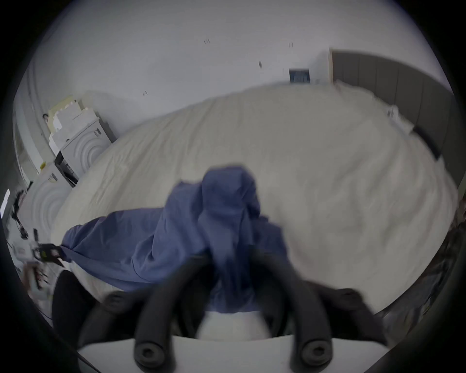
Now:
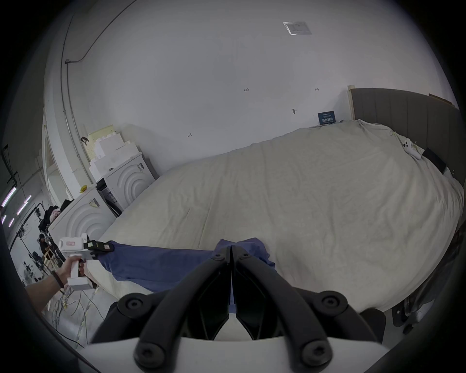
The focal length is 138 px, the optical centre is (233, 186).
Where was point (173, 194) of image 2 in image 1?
[117, 155]
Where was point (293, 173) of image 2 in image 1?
[232, 121]
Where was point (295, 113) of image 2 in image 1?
[262, 67]
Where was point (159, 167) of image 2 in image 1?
[117, 130]
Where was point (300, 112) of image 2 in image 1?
[268, 67]
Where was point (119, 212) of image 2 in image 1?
[75, 181]
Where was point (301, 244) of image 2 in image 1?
hidden
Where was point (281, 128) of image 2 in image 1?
[244, 82]
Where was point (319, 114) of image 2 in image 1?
[290, 70]
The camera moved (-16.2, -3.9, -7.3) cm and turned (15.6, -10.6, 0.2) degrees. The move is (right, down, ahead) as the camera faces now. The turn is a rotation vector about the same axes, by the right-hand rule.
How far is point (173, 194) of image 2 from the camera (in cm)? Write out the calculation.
Match in image 1: (117, 155)
Lens distortion: too large to triangulate
Estimated depth: about 76.5 cm
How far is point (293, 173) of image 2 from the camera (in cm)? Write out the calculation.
Match in image 1: (232, 121)
Lens distortion: too large to triangulate
Estimated depth: about 52.1 cm
